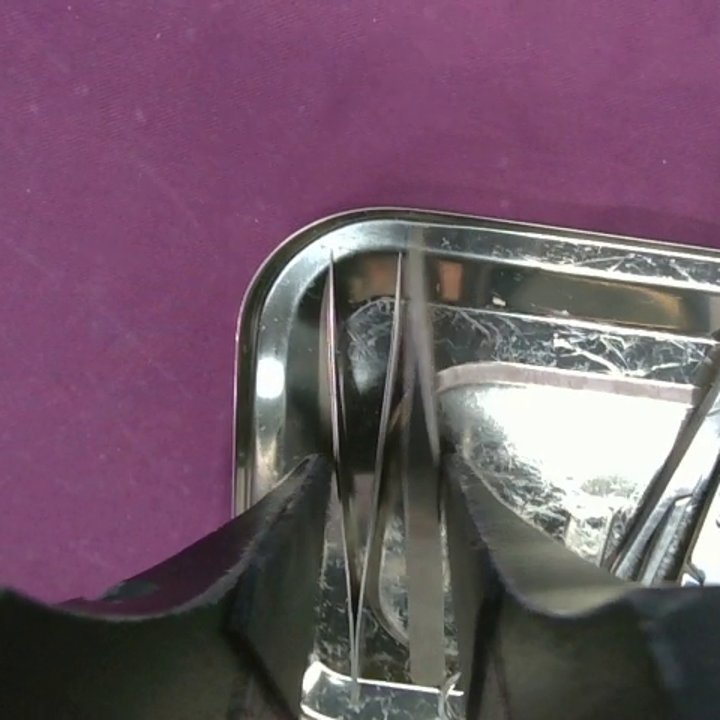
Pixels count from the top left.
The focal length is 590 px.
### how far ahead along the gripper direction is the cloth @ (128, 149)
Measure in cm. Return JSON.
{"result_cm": 4.5}

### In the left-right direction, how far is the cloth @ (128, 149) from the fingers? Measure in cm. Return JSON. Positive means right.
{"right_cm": -5.8}

